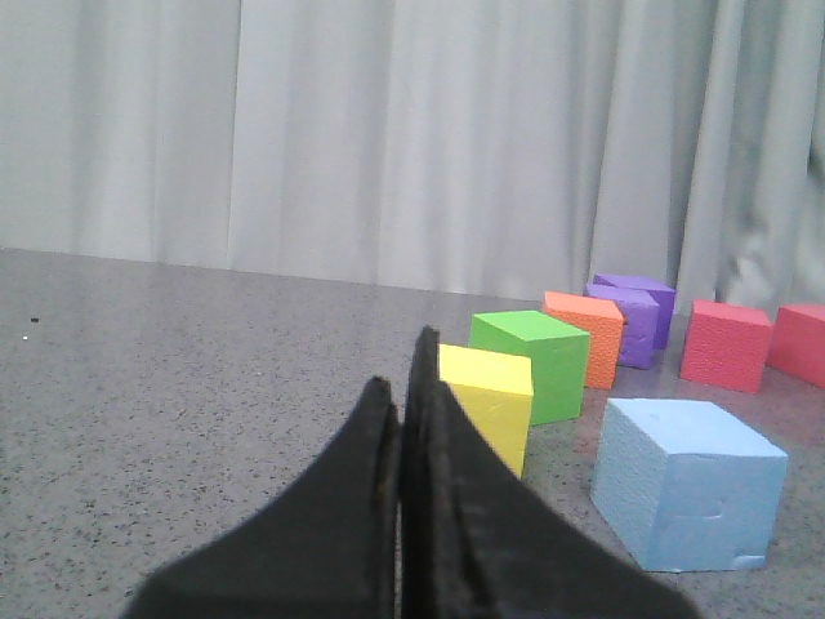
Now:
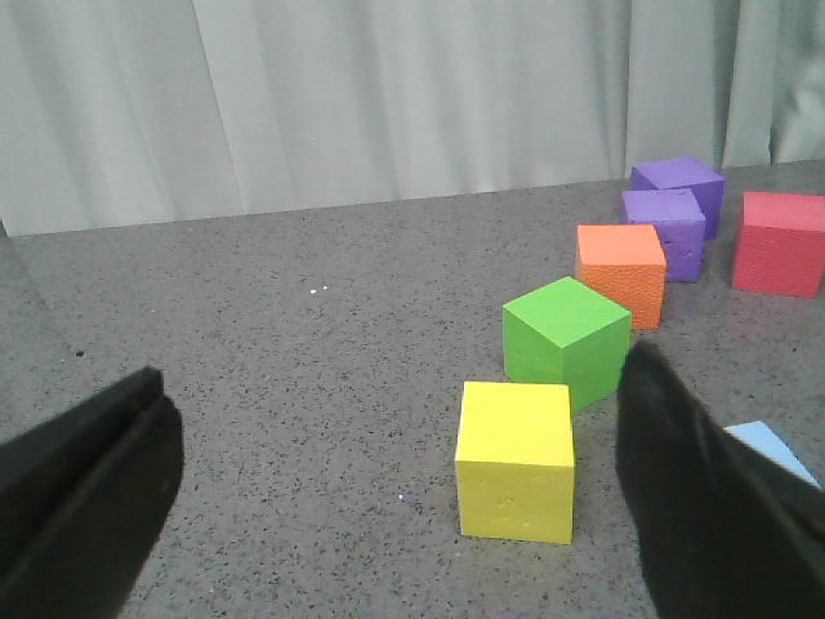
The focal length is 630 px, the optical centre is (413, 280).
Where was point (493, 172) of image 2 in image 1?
[466, 275]
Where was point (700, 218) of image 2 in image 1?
[654, 304]
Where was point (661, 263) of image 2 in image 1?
[619, 319]
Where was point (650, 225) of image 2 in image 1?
[610, 300]
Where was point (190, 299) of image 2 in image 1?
[158, 307]
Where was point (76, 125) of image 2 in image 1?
[96, 154]
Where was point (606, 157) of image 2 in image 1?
[570, 283]
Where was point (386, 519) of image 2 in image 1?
hidden
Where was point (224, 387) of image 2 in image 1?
[178, 361]
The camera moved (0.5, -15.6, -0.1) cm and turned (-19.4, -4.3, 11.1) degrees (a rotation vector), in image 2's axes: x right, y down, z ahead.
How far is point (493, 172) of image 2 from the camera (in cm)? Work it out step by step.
Match in image 1: (466, 275)
Lens distortion: small
Without the rotation = (466, 275) rotated by (19.4, 4.3, -11.1) degrees = (495, 37)
Disparity in y = 37 - 172 = -135 px
Pixels from centre = 37 - 280 = -243 px
Depth = (focal length * move down - pixels from centre * move ahead) / disparity = (630 * (-15.6) - (-243) * (-0.1)) / (-135) = (-9828 - 24.3) / (-135) = -9852.3 / (-135) = 73.0 cm
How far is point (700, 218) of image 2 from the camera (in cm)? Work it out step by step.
Match in image 1: (654, 304)
Lens distortion: small
Without the rotation = (654, 304) rotated by (19.4, 4.3, -11.1) degrees = (705, 25)
Disparity in y = 25 - 218 = -193 px
Pixels from centre = 25 - 280 = -255 px
Depth = (focal length * move down - pixels from centre * move ahead) / disparity = (630 * (-15.6) - (-255) * (-0.1)) / (-193) = (-9828 - 25.5) / (-193) = -9853.5 / (-193) = 51.1 cm
